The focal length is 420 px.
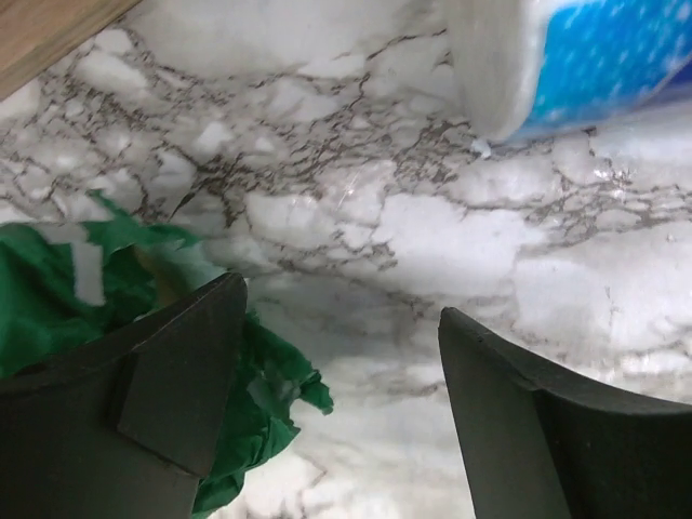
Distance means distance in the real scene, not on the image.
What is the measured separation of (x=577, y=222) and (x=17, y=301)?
0.616 feet

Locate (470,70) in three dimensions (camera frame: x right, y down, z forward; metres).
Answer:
(0.041, -0.066, 0.143)

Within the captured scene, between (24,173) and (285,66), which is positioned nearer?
(285,66)

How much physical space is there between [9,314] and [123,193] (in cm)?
9.5

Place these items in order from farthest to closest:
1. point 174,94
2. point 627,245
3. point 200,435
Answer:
point 174,94 → point 627,245 → point 200,435

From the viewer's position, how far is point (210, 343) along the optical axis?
0.395 feet

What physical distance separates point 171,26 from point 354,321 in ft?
0.487

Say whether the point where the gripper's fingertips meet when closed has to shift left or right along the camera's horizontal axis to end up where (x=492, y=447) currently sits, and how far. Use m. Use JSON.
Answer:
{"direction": "right", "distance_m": 0.041}

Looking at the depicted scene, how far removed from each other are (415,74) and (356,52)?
25 millimetres

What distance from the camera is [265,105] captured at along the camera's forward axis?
0.177 meters

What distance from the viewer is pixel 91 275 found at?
0.449 ft

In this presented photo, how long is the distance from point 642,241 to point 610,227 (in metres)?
0.013

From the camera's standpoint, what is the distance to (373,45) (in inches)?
6.57

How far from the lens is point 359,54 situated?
0.168 meters

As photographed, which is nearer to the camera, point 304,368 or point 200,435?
point 200,435

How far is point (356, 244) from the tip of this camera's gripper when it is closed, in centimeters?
4.2

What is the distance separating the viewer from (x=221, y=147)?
0.183 m

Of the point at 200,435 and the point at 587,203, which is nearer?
the point at 200,435

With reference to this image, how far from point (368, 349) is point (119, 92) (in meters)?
0.159

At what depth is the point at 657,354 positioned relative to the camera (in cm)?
16.6

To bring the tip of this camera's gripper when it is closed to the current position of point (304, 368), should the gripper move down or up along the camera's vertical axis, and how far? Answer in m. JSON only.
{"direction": "down", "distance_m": 0.021}

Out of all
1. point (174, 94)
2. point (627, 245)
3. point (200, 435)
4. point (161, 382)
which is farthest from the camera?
point (174, 94)

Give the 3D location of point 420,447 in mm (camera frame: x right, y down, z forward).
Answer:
(32, 81, 187)

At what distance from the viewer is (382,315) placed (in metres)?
0.182

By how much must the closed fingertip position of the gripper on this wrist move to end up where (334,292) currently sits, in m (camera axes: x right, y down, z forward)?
(0.000, -0.007, 0.034)

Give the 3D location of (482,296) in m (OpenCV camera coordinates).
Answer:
(0.055, 0.013, 0.174)

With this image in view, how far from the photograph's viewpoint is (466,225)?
17.1cm
